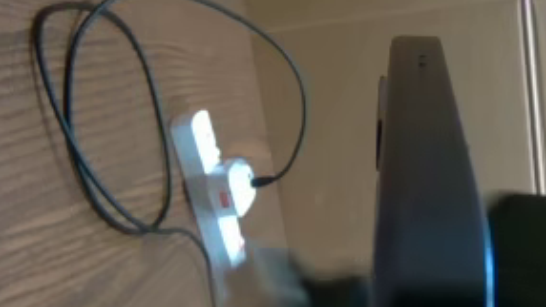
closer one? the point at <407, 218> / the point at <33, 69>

the point at <407, 218>

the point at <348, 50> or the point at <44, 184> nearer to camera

the point at <44, 184>

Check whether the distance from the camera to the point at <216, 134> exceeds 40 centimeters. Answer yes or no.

yes

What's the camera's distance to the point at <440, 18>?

roughly 97.9 centimeters

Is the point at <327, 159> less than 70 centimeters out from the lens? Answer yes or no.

no

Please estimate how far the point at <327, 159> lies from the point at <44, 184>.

roughly 66.5 centimeters

